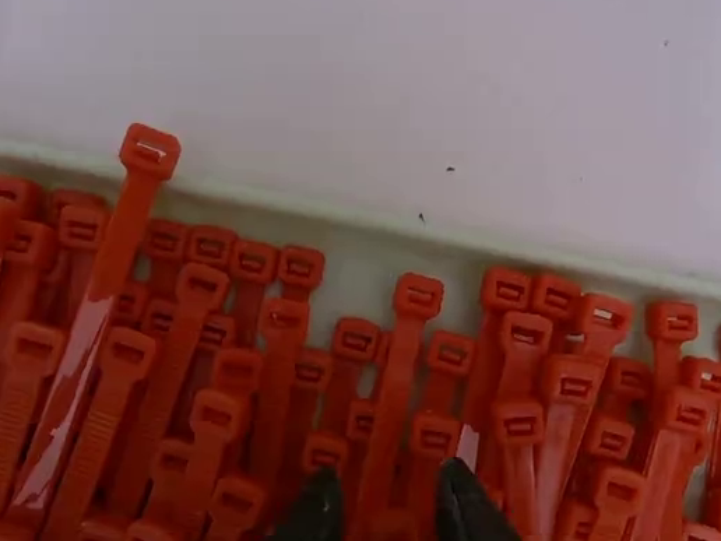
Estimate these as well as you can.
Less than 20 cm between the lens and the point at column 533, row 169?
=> Yes
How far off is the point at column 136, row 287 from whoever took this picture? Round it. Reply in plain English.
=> About 11 cm.
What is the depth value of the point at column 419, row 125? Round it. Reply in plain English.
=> 13 cm from the camera.
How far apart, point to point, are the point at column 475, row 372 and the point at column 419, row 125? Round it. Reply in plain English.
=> My estimate is 6 cm.
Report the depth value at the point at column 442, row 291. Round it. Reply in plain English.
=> That's 11 cm.
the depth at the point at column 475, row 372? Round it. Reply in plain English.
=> 11 cm or so.
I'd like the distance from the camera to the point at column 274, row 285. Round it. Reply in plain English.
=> Looks like 12 cm.
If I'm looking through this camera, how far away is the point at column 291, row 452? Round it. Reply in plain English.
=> The camera is 11 cm from the point at column 291, row 452.
